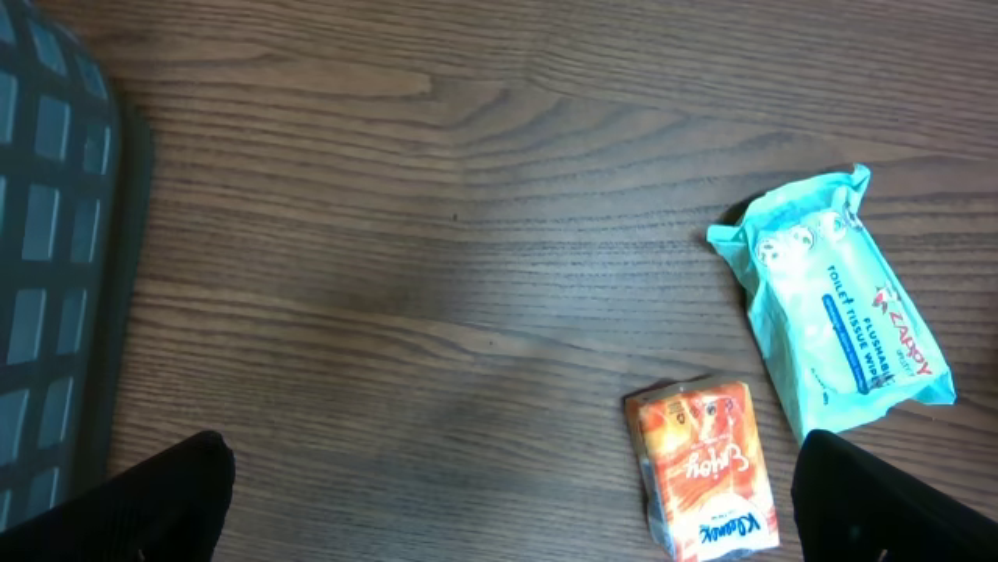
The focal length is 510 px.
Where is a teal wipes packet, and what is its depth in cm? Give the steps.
Pixel: (853, 359)
Edges: (781, 188), (875, 418)
Span in the image = sqrt((875 - 781)^2 + (418 - 188)^2) = 248 px
True span ≈ 11.5 cm
Distance from the camera = focal length * true span / span in the image = 510 * 11.5 / 248 = 23.6 cm
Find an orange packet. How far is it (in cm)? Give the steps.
Pixel: (691, 419)
Edges: (645, 483), (762, 459)
Span in the image = sqrt((762 - 645)^2 + (483 - 459)^2) = 119 px
True span ≈ 5.4 cm
Distance from the camera = focal length * true span / span in the image = 510 * 5.4 / 119 = 23.1 cm
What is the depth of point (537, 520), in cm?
25.1
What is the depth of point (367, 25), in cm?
25.7
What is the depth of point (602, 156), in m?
0.26
